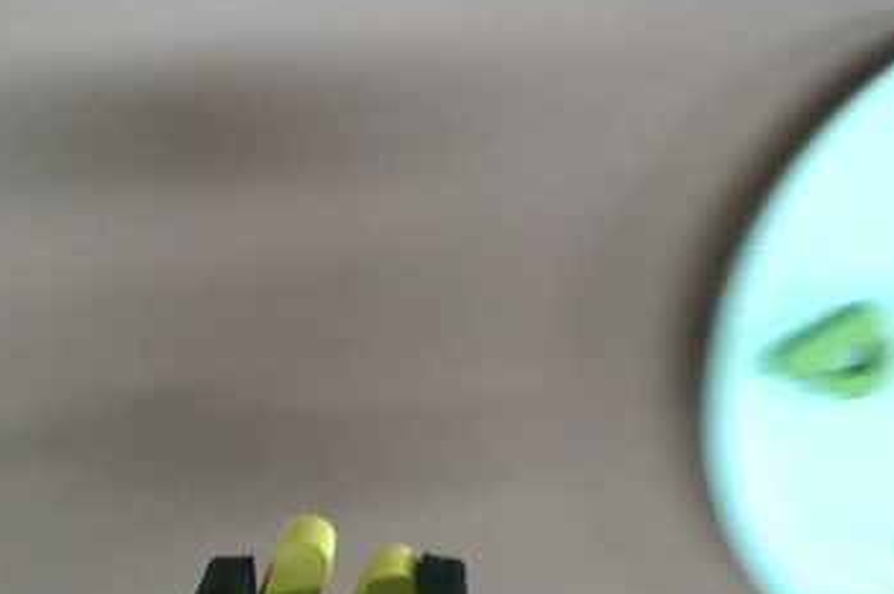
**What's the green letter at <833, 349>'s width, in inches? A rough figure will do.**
1 in

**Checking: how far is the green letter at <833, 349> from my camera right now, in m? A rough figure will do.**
0.27 m

